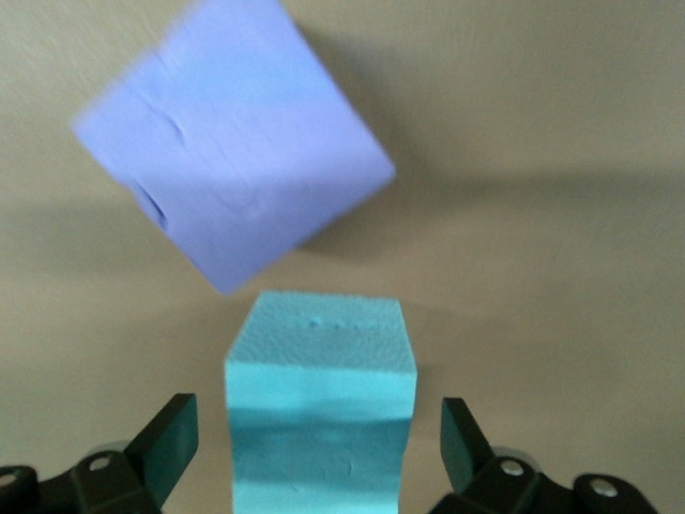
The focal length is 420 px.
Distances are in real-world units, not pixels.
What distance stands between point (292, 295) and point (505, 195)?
0.310 feet

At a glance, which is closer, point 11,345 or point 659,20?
point 659,20

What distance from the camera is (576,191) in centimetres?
16.3

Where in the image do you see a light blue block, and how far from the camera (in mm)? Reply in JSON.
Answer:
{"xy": [319, 397], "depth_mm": 122}

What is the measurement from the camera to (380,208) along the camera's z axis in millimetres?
165

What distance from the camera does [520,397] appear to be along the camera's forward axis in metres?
0.194

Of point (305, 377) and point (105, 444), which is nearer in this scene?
point (305, 377)

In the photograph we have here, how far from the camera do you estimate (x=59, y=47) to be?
147 mm

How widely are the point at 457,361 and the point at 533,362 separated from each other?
0.035 metres

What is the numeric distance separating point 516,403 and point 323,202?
0.488 feet

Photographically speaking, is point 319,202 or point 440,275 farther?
point 440,275

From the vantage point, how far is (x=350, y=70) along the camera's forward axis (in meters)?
0.149

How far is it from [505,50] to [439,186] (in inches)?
2.07

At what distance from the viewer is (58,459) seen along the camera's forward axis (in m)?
0.209

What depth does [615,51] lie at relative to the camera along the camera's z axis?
0.480ft

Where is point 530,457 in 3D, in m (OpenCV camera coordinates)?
(0.092, 0.098, 0.206)

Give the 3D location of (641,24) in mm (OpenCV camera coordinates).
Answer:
(103, -83, 144)

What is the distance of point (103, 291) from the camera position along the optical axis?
0.178 m
